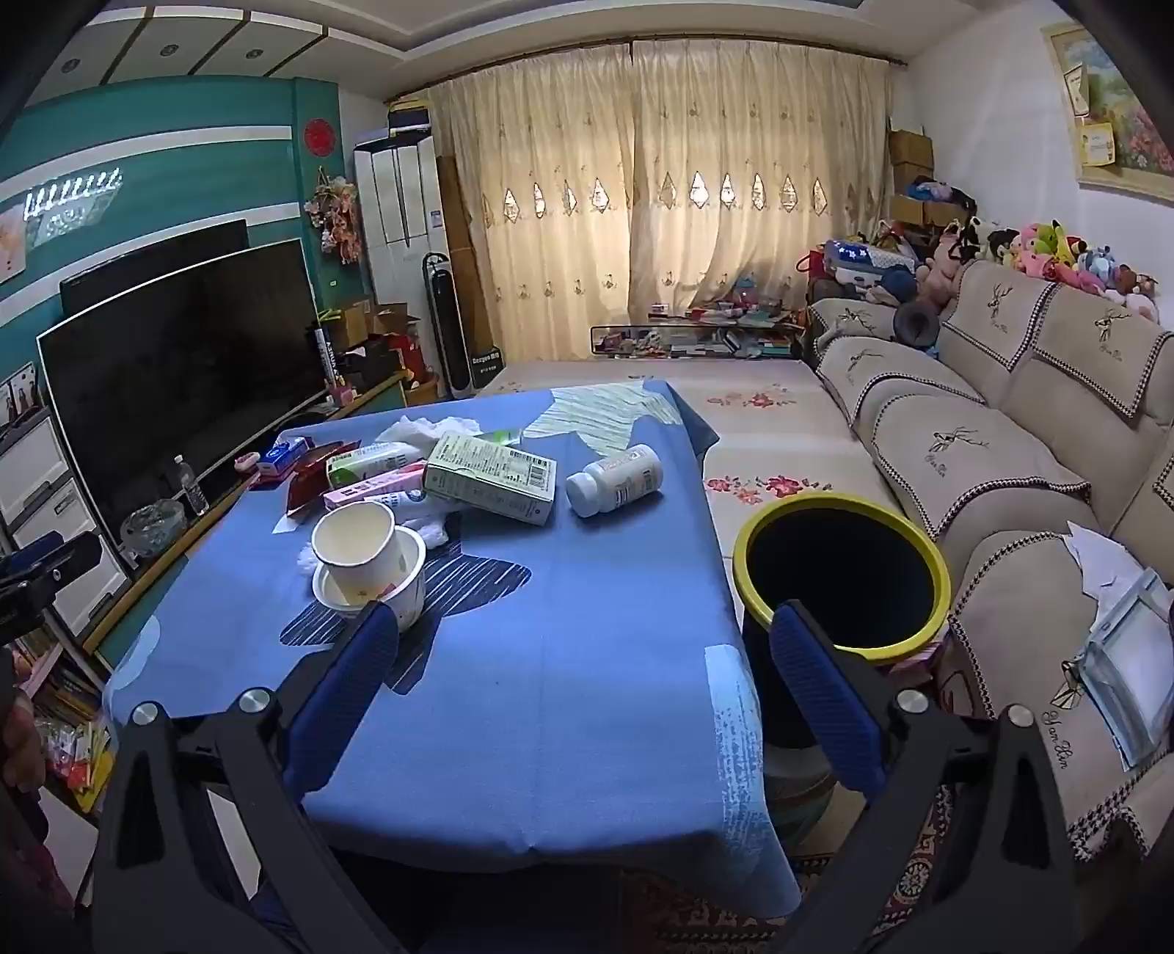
If the camera were level and pointing due north, would the dark television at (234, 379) be toward the east or west? Format: JSON
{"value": "west"}
In the camera image, is it false that the small white bottle at (605, 485) isn't on the dark television's right? Format: JSON
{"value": "yes"}
In the OpenGL convention, where the camera looks down the negative z axis, which object has a z value nearer to zero, the dark television or the small white bottle at (605, 485)? Format: JSON
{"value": "the small white bottle"}
